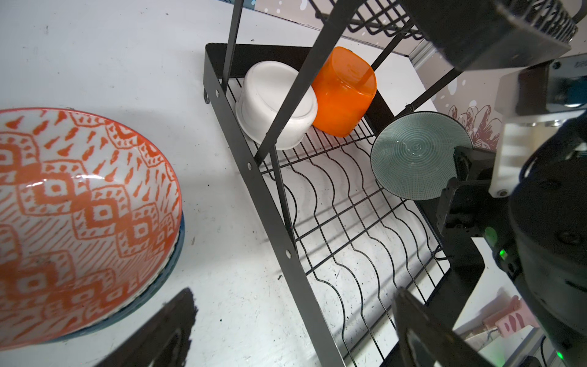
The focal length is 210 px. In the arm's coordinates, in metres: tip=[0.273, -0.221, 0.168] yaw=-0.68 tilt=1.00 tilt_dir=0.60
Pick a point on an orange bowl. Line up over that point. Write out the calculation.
Orange bowl: at (345, 82)
Going straight down, the gripper lands at: (231, 295)
Offset right in the image ≈ 0.104 m
Offset up in the image ≈ 0.241 m
Image right, in the arm's axes = (cos(yaw), sin(yaw)) = (cos(-0.68), sin(-0.68)) = (0.778, -0.629)
Image up, in the arm's axes = (-sin(yaw), cos(yaw)) = (0.629, 0.778)
Move = offset right × image right + offset up × image up = 0.104 × (0.778, -0.629) + 0.241 × (0.629, 0.778) = (0.233, 0.122) m
New position = tip + move = (0.273, -0.221) + (0.233, 0.122) = (0.506, -0.099) m
Distance to move = √(0.233² + 0.122²) = 0.263 m
Lined up to begin with (within 0.02 m)? 0.263 ≥ 0.02, so no
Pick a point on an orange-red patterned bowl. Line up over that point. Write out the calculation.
Orange-red patterned bowl: at (90, 196)
Going straight down, the gripper lands at: (231, 295)
Offset right in the image ≈ -0.121 m
Offset up in the image ≈ 0.062 m
Image right, in the arm's axes = (cos(yaw), sin(yaw)) = (cos(-0.68), sin(-0.68)) = (0.778, -0.629)
Image up, in the arm's axes = (-sin(yaw), cos(yaw)) = (0.629, 0.778)
Move = offset right × image right + offset up × image up = -0.121 × (0.778, -0.629) + 0.062 × (0.629, 0.778) = (-0.055, 0.124) m
New position = tip + move = (0.273, -0.221) + (-0.055, 0.124) = (0.218, -0.097) m
Distance to move = √((-0.055)² + 0.124²) = 0.136 m
Lined up to begin with (within 0.02 m)? 0.136 ≥ 0.02, so no
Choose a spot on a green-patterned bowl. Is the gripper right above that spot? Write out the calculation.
Green-patterned bowl: at (412, 162)
Going straight down, the gripper lands at: (231, 295)
Offset right in the image ≈ 0.214 m
Offset up in the image ≈ 0.152 m
Image right, in the arm's axes = (cos(yaw), sin(yaw)) = (cos(-0.68), sin(-0.68)) = (0.778, -0.629)
Image up, in the arm's axes = (-sin(yaw), cos(yaw)) = (0.629, 0.778)
Move = offset right × image right + offset up × image up = 0.214 × (0.778, -0.629) + 0.152 × (0.629, 0.778) = (0.262, -0.016) m
New position = tip + move = (0.273, -0.221) + (0.262, -0.016) = (0.535, -0.237) m
Distance to move = √(0.262² + (-0.016)²) = 0.262 m
Lined up (within 0.02 m)? 0.262 ≥ 0.02, so no
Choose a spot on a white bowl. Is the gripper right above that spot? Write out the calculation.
White bowl: at (270, 77)
Going straight down, the gripper lands at: (231, 295)
Offset right in the image ≈ 0.005 m
Offset up in the image ≈ 0.229 m
Image right, in the arm's axes = (cos(yaw), sin(yaw)) = (cos(-0.68), sin(-0.68)) = (0.778, -0.629)
Image up, in the arm's axes = (-sin(yaw), cos(yaw)) = (0.629, 0.778)
Move = offset right × image right + offset up × image up = 0.005 × (0.778, -0.629) + 0.229 × (0.629, 0.778) = (0.148, 0.175) m
New position = tip + move = (0.273, -0.221) + (0.148, 0.175) = (0.421, -0.046) m
Distance to move = √(0.148² + 0.175²) = 0.229 m
Lined up (within 0.02 m)? 0.229 ≥ 0.02, so no
